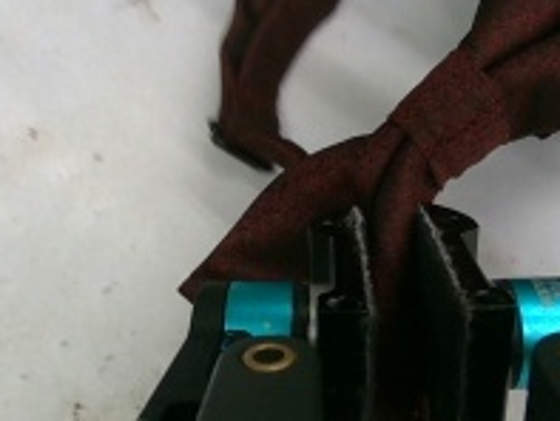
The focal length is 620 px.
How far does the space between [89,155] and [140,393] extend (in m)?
0.06

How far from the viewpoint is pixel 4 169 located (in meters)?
0.17

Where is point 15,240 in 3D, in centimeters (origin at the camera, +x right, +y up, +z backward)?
(-6.4, -0.7, -15.6)

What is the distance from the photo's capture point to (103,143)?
163 millimetres

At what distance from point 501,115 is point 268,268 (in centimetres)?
4.4

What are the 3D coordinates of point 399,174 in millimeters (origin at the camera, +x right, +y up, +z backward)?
(18, 5, -90)

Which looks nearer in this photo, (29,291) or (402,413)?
(402,413)

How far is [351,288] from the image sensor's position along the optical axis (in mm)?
79

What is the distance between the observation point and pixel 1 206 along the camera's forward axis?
160 millimetres

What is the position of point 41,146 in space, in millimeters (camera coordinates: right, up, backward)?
(-62, 16, -166)

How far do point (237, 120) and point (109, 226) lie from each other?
0.133 ft

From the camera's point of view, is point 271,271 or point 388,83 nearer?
point 271,271

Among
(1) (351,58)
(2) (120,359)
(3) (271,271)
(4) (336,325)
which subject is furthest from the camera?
(1) (351,58)

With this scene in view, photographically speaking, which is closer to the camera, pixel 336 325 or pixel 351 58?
pixel 336 325

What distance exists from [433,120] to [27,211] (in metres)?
0.11

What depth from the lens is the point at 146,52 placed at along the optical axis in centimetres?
17.2

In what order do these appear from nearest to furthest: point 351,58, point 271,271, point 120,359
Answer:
point 271,271 < point 120,359 < point 351,58

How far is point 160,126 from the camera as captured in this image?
162 mm

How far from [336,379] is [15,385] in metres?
0.10

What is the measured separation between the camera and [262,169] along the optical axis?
152mm

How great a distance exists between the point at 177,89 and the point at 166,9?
0.03 metres

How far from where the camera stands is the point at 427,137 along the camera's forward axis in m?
0.09

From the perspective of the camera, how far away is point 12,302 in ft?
0.49
